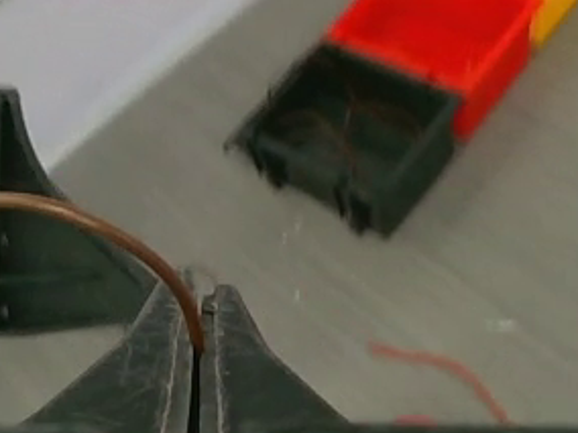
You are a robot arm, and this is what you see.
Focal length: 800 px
[request] depth of point (212, 232)
[A] 0.708 meters [B] 1.159 meters
[reply] [A] 0.708 meters
[request] Find the distance between point (570, 202) and the camera.
[A] 0.454 meters [B] 0.653 meters [C] 0.220 meters [D] 0.316 meters
[reply] [B] 0.653 meters
[request] Would point (440, 29) be farther from the viewpoint than point (86, 425)?
[A] No [B] Yes
[reply] [B] Yes
